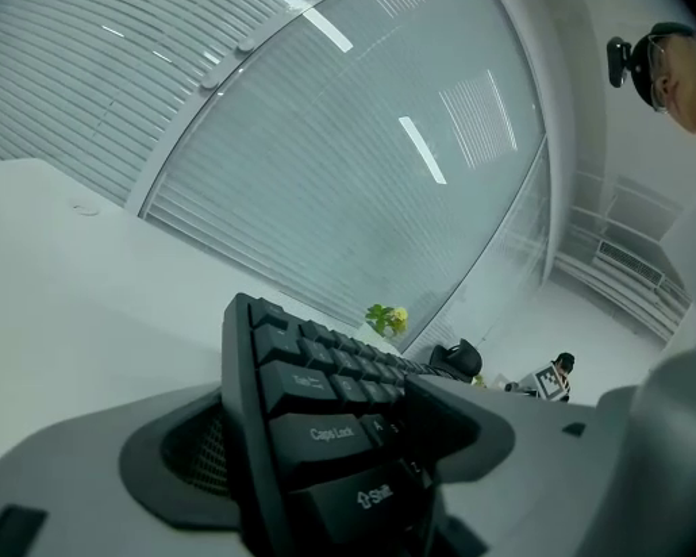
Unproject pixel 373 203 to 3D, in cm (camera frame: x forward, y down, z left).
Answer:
(55.0, -20.8, -7.3)

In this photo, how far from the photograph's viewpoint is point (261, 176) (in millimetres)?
385

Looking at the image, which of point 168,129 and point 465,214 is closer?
point 168,129

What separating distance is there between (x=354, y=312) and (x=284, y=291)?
278 mm

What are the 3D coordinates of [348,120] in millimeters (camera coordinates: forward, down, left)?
(420, -377, -8)

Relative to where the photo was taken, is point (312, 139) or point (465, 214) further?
point (465, 214)

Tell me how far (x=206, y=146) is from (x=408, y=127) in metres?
0.516

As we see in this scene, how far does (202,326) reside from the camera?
236mm

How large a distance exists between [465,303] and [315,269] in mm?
957

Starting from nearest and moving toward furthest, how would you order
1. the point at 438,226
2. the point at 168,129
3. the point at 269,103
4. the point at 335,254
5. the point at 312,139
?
the point at 168,129
the point at 269,103
the point at 312,139
the point at 335,254
the point at 438,226

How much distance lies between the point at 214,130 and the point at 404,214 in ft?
1.791

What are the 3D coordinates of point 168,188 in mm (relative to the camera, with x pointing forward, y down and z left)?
(295, -182, 350)

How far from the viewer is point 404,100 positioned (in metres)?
0.454

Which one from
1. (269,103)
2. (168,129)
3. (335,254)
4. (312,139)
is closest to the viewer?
(168,129)

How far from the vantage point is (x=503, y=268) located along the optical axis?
1.156 m

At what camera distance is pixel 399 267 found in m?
0.709

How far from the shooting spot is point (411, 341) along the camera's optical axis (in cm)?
101.9

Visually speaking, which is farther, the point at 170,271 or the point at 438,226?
the point at 438,226

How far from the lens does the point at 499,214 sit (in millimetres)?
882

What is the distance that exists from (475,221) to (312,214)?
0.719 m

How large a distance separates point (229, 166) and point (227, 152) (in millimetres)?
31

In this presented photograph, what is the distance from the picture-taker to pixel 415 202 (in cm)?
61.6

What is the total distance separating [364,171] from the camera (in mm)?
496
